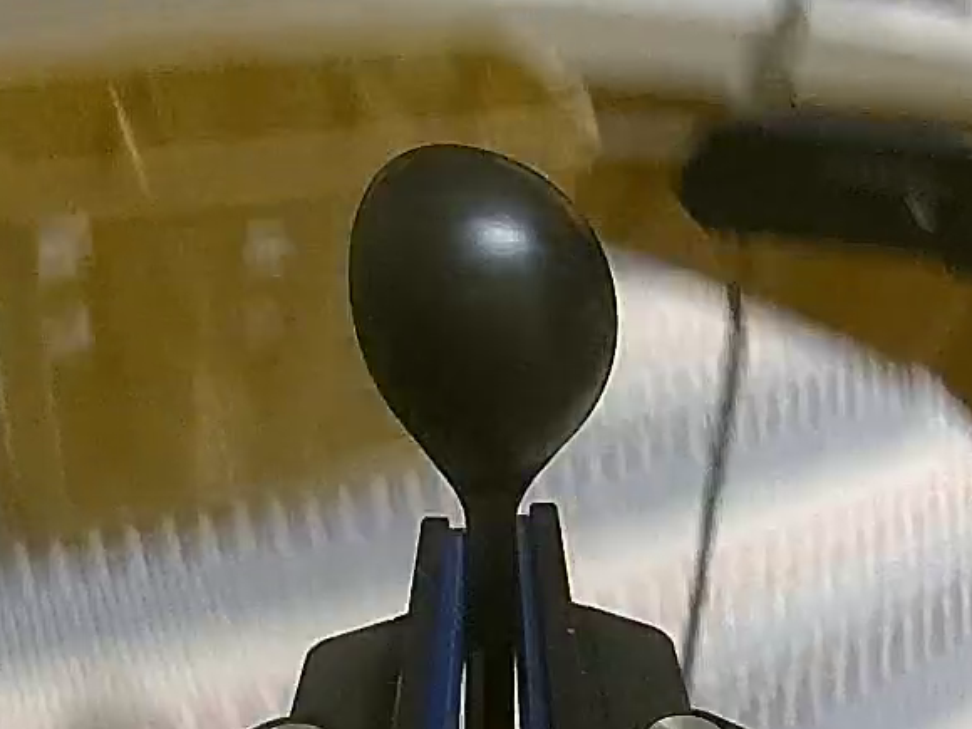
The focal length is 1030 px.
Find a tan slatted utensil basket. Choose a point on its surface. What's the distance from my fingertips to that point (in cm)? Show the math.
Where the fingertips would meet: pixel (495, 565), depth ≈ 13.1 cm
Tan slatted utensil basket: pixel (163, 215), depth ≈ 25.4 cm
Forward = object depth - fingertip depth = 25.4 - 13.1 = 12.3 cm
Right of the fingertips ≈ -8.5 cm
Down from the fingertips ≈ -5.6 cm
Total distance = sqrt(forward^2 + right^2 + down^2) = sqrt(12.3^2 + (-8.5)^2 + (-5.6)^2) = 16.0 cm
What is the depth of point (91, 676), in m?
0.281
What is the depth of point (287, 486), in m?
0.352
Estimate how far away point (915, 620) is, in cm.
37.1
